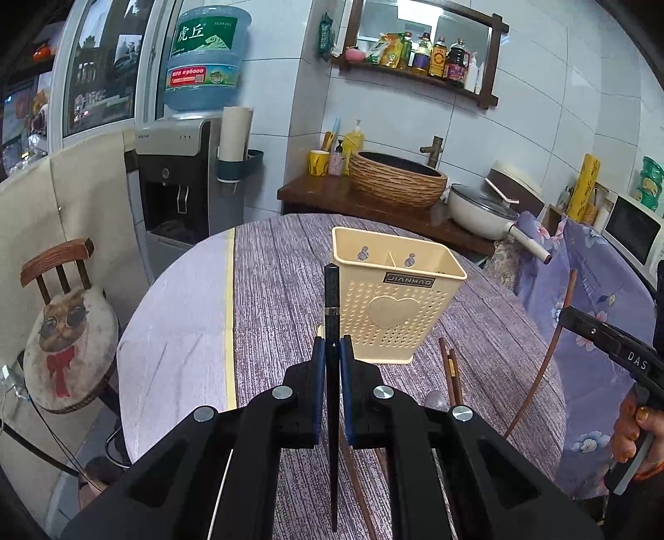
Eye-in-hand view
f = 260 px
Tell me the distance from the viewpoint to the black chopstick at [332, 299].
4.5 inches.
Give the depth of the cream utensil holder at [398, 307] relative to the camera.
10.2 inches.
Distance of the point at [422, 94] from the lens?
34.8 inches.
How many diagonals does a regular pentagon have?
A regular pentagon has five diagonals.
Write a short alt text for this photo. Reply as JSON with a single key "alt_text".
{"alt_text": "A black gripper holds a thin black stick over a round table in a tiled room."}
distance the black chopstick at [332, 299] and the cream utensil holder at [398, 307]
6.4 inches.
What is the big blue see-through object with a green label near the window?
It is a large water bottle sitting on top of a water dispenser.
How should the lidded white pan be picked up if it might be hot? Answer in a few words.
By its long handle, keeping it level.
